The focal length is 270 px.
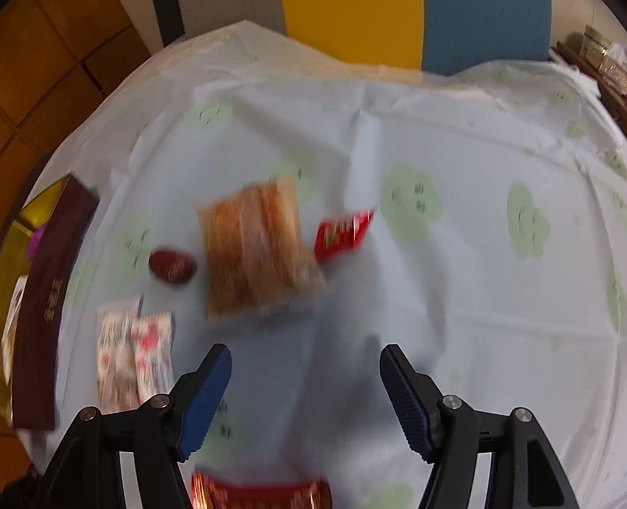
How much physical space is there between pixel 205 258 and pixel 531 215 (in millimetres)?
243

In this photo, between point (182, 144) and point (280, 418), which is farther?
point (182, 144)

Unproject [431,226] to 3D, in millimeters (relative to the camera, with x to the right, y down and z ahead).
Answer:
(76, -19, 161)

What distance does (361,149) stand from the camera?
192 millimetres

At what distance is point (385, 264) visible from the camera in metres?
0.154

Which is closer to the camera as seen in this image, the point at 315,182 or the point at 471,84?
the point at 315,182

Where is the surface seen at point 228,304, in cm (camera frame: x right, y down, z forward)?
(-5.0, 2.9, 14.9)

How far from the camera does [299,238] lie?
159mm

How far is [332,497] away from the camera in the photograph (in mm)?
98

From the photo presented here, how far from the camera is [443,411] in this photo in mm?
70

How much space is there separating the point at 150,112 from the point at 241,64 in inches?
8.69

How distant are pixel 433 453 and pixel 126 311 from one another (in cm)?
19.3

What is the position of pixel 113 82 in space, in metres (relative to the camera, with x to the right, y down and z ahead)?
(-0.881, -0.808, 0.762)

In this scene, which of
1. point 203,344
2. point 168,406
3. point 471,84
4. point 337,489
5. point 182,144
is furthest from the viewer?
point 471,84

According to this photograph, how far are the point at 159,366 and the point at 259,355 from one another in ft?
0.212

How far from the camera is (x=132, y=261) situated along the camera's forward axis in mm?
178

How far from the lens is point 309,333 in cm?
14.2

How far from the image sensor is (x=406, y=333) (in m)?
0.136

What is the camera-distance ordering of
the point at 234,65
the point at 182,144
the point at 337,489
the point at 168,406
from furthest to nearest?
the point at 234,65 → the point at 182,144 → the point at 337,489 → the point at 168,406

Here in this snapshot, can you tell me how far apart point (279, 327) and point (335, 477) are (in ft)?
0.301

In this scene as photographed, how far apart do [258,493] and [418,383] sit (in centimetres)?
9.9

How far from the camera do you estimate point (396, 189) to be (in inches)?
6.92

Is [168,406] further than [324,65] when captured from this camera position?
No
